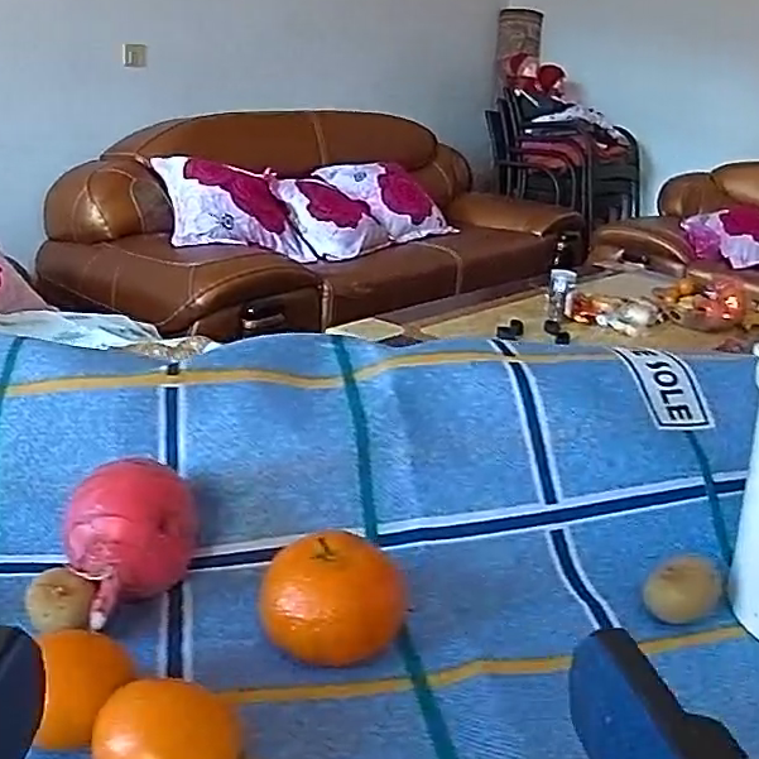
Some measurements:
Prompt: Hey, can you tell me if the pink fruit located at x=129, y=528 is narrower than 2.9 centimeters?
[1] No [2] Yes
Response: [1] No

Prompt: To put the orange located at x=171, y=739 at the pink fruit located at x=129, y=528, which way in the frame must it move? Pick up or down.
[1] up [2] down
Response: [1] up

